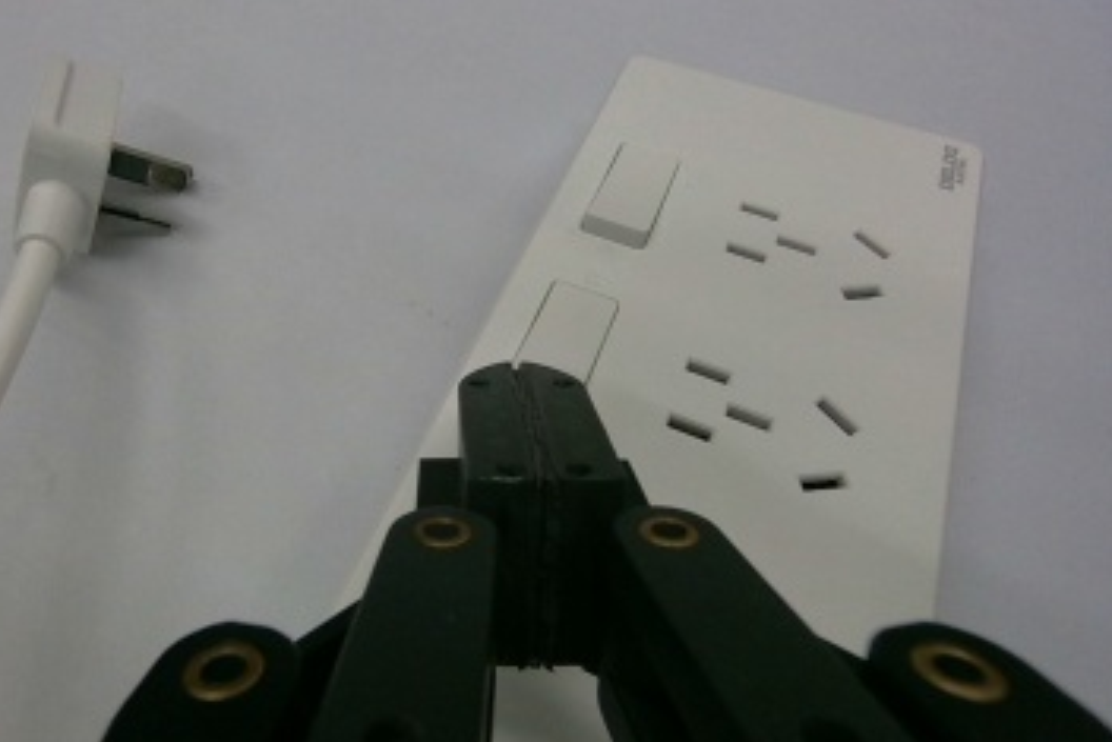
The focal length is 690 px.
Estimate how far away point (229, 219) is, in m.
0.178
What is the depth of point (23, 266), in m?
0.135
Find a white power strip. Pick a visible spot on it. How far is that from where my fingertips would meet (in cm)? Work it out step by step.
Where the fingertips would meet: at (511, 415), depth ≈ 11.2 cm
White power strip: at (740, 285), depth ≈ 13.6 cm
Ahead = object depth − fingertip depth = 13.6 − 11.2 = 2.4 cm
Right of the fingertips ≈ 4.7 cm
Down from the fingertips ≈ -2.4 cm
Total distance = √(ahead² + right² + down²) = √(2.4² + 4.7² + (-2.4)²) = 5.8 cm
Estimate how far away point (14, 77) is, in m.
0.208
